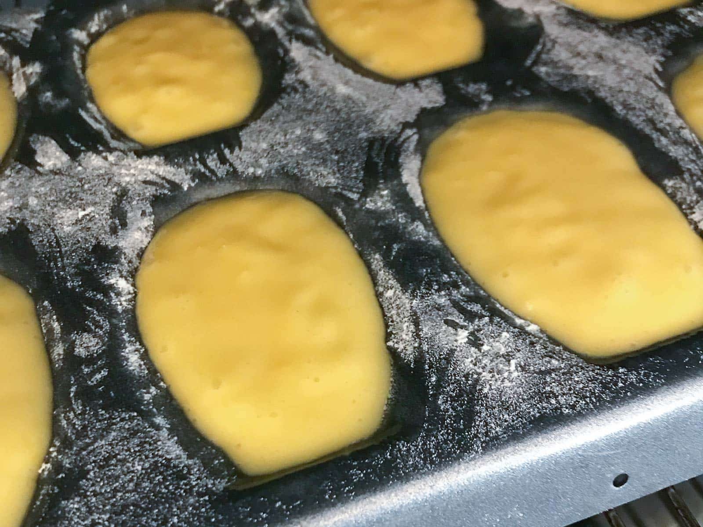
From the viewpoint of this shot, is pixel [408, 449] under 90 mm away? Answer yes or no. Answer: no
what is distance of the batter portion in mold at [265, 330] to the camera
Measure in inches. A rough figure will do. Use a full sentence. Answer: The range from the camera to the batter portion in mold at [265, 330] is 8 in.
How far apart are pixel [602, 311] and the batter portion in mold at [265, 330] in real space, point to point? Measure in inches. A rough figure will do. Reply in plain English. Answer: Straight-line distance, pixel [602, 311] to the batter portion in mold at [265, 330]: 3 in.
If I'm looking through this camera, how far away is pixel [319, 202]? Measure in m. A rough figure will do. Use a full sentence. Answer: From the viewpoint of this photo, pixel [319, 202] is 0.23 m away.
